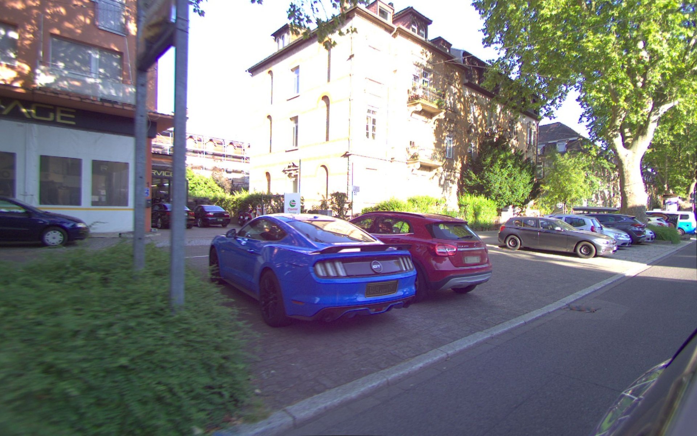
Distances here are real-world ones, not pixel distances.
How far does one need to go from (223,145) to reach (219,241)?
164ft

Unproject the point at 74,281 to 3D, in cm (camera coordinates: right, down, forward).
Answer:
(-307, 74, 411)

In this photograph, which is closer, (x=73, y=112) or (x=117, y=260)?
(x=117, y=260)

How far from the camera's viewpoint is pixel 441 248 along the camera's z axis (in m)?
5.87

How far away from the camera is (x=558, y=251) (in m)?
14.6

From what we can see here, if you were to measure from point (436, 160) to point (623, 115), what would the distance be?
1165 cm

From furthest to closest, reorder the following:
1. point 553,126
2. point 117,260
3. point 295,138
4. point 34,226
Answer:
1. point 553,126
2. point 295,138
3. point 34,226
4. point 117,260

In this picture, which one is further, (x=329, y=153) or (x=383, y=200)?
(x=329, y=153)

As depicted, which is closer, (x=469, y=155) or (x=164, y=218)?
(x=164, y=218)

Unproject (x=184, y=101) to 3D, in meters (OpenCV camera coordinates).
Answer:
(-1.33, -0.90, 3.02)

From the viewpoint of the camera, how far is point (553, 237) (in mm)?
14314

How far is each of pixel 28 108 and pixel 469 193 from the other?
27284 millimetres

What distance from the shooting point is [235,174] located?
53924 millimetres

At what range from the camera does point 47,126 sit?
1252 cm

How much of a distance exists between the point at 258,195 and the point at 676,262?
65.7 ft

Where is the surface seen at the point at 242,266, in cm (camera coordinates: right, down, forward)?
(-160, 80, 566)

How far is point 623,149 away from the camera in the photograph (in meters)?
23.2

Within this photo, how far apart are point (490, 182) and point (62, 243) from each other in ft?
93.5

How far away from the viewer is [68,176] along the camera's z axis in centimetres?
1286

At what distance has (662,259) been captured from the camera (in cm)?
1329

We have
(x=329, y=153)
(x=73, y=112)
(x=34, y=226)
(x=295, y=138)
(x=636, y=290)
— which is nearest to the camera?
(x=636, y=290)

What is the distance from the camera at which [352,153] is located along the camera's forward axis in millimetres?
21949

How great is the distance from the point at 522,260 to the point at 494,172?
1756 centimetres
